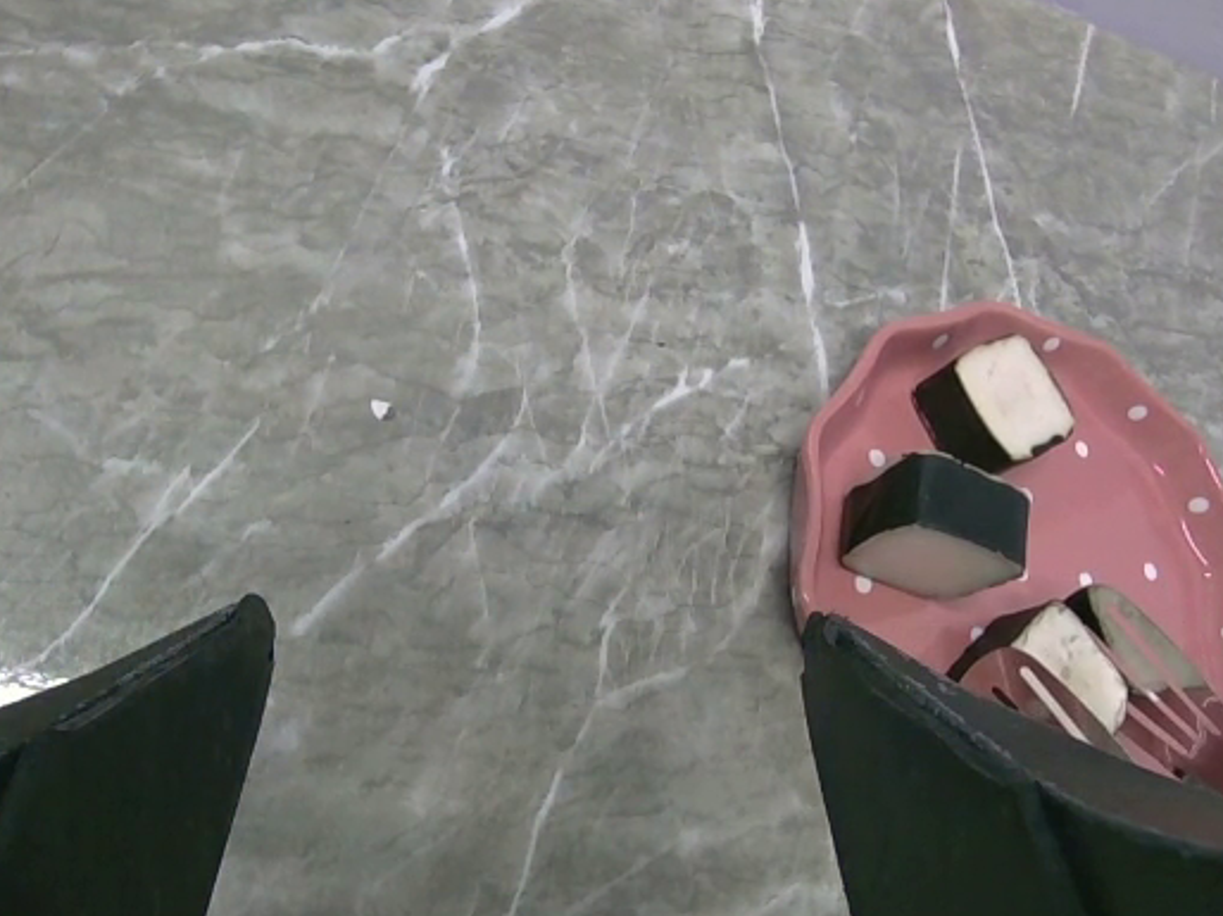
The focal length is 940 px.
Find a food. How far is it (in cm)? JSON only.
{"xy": [993, 410], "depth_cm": 29.8}
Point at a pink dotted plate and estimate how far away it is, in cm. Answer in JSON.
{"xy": [1136, 512], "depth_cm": 33.8}
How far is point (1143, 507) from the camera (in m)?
0.340
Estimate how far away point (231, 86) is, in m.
0.273
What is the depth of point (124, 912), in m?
0.104
